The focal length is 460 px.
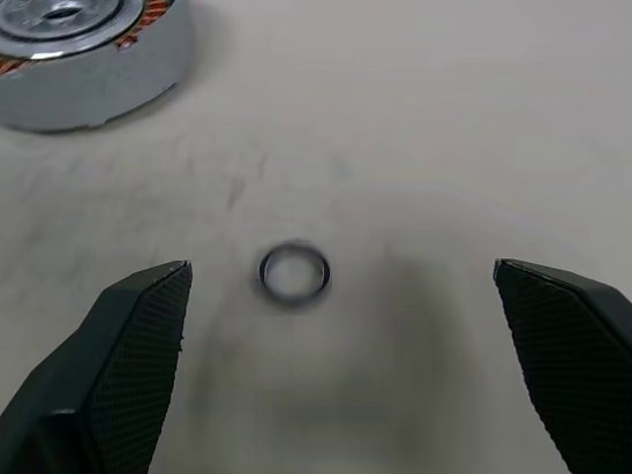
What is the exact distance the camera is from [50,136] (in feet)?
0.488

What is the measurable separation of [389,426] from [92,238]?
0.093 metres

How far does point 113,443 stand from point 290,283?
0.211ft

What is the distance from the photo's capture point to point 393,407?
102 millimetres

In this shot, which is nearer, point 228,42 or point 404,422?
point 404,422

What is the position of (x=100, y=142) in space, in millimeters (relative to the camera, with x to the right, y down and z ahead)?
(-71, -31, 145)

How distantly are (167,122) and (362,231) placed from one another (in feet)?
0.258

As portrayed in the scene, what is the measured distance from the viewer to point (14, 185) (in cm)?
13.4

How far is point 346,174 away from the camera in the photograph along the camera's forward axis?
5.55 inches

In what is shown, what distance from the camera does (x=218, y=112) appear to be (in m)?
0.154

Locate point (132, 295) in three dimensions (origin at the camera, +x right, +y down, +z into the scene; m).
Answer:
(-0.030, 0.010, 0.074)

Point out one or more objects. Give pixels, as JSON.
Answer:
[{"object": "tiny metal ring", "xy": [293, 273]}]

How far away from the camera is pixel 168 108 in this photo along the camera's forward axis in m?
0.158

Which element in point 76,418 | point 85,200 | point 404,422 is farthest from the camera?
point 85,200

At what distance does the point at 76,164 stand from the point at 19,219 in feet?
0.084

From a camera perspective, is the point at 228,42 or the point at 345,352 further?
the point at 228,42

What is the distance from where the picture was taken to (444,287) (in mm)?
119

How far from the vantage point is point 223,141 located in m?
0.147
